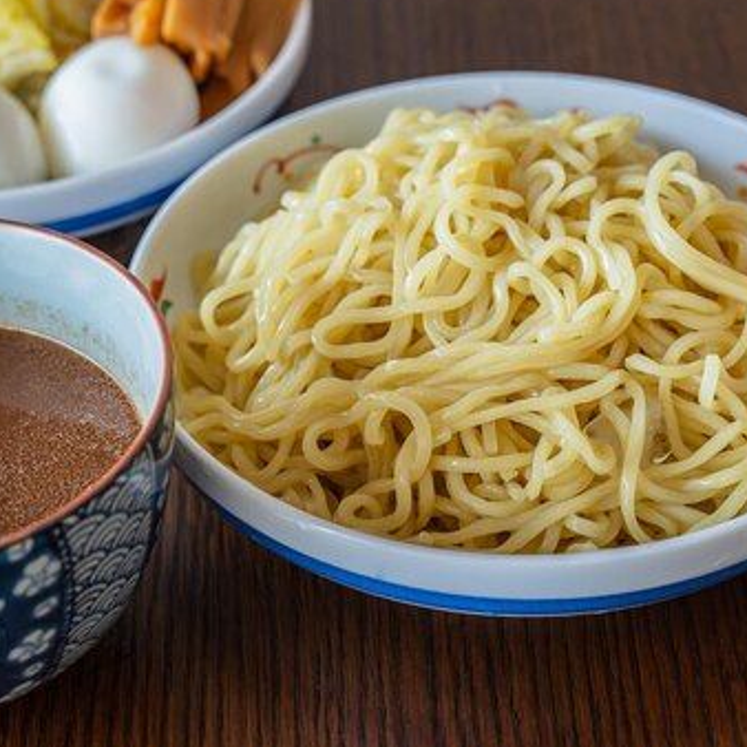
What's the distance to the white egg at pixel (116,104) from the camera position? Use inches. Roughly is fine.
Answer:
29
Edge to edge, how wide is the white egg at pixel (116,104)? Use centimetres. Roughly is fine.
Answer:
4
